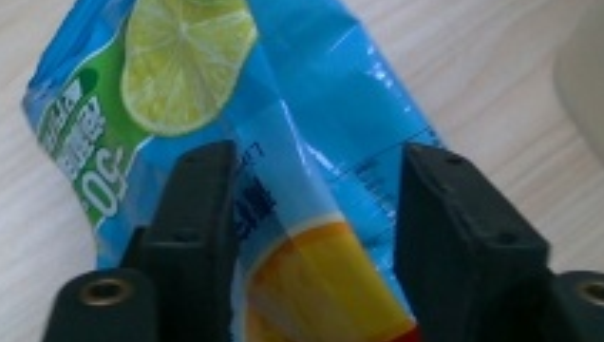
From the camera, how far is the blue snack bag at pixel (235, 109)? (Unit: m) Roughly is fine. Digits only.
0.11
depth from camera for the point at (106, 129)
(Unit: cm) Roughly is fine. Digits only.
14
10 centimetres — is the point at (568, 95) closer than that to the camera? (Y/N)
N.
